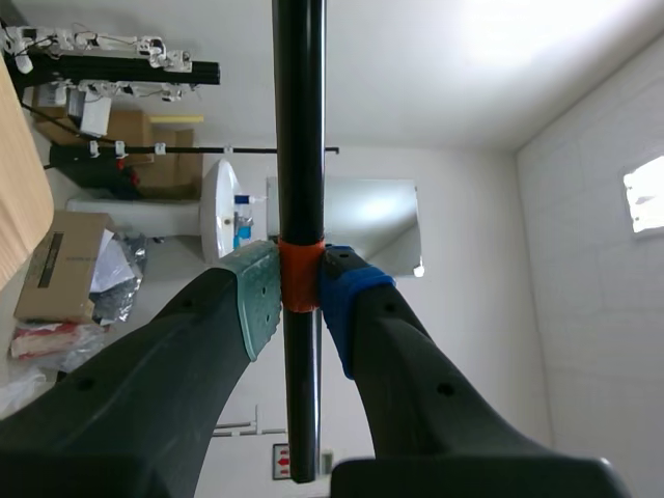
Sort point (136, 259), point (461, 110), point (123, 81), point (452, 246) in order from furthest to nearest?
point (452, 246), point (461, 110), point (136, 259), point (123, 81)

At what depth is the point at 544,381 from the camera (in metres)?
2.39

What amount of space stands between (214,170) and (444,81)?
116.7 centimetres

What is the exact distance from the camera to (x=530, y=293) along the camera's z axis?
98.00 inches

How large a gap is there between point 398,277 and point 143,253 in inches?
54.23

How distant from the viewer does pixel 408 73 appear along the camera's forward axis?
1.81 m

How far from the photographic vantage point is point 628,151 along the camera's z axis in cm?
176.8

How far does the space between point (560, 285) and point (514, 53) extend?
1.27 metres

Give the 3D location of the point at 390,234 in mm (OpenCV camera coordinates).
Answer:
(312, -70, 2438)

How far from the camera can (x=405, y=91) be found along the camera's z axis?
195.3cm

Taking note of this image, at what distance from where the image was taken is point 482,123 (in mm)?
2270

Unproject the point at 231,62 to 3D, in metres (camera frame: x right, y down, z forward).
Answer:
(-0.449, -0.776, 1.701)

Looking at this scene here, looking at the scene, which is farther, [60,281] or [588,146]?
[588,146]

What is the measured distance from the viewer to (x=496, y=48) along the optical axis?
5.469ft

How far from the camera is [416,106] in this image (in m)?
2.08

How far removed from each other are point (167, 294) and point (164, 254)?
0.22 m

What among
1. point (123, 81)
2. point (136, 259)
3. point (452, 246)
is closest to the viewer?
point (123, 81)

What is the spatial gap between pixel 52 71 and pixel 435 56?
1486 millimetres

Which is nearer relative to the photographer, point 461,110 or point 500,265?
point 461,110

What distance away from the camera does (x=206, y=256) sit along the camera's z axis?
2067 millimetres

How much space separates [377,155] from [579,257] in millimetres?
1263

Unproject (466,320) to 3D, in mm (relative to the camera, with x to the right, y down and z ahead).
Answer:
(756, 434, 2396)
